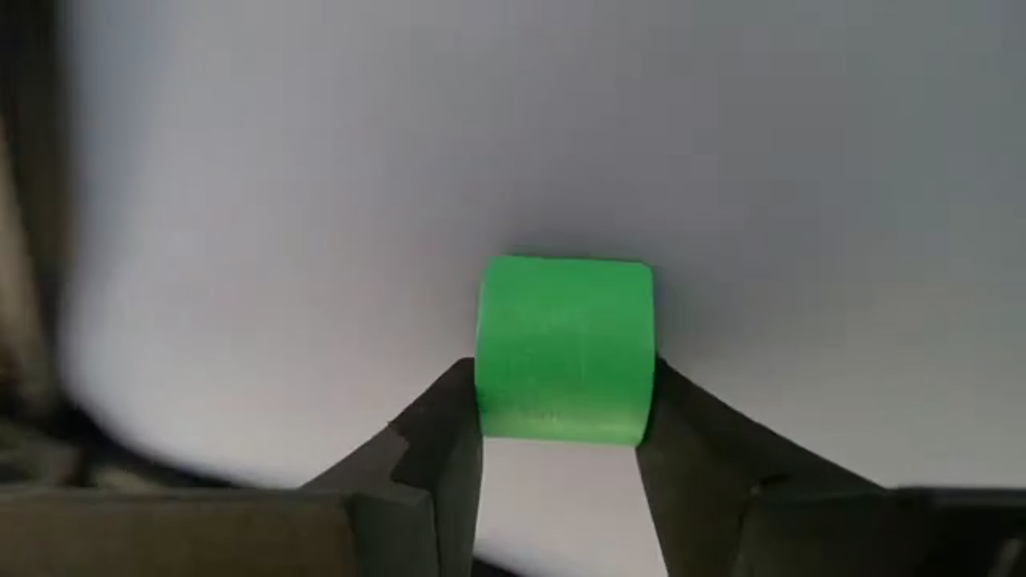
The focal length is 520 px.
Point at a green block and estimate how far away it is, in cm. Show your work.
Position in the image: (565, 363)
Edges: (476, 343), (655, 355)
Size in the image = √((655 − 476)² + (355 − 343)²) = 179 px
Real size ≈ 3.1 cm
Depth = focal length × real size / size in the image = 520 × 3.1 / 179 = 9.0 cm
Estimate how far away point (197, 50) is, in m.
0.096
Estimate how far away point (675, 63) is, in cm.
8.1
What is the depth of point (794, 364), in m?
0.106
